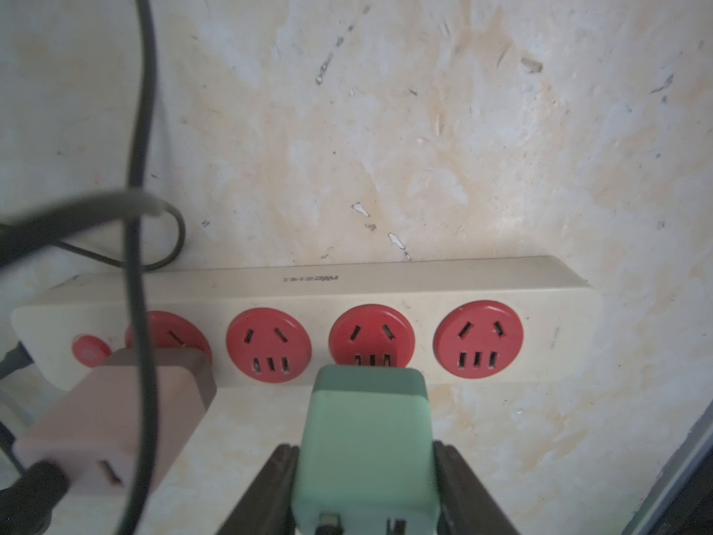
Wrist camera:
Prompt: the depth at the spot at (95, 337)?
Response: Along the camera's viewing axis, the spot at (95, 337) is 12.9 cm out.

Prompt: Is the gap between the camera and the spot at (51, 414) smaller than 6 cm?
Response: no

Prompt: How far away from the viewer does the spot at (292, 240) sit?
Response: The spot at (292, 240) sits 13.8 cm from the camera.

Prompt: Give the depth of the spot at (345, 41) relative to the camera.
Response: The distance from the camera to the spot at (345, 41) is 10.9 cm.

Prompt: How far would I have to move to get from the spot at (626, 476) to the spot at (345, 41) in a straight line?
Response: Straight-line distance, the spot at (626, 476) to the spot at (345, 41): 30.0 cm.

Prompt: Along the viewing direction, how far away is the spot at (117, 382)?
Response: The range from the camera to the spot at (117, 382) is 10.7 cm.

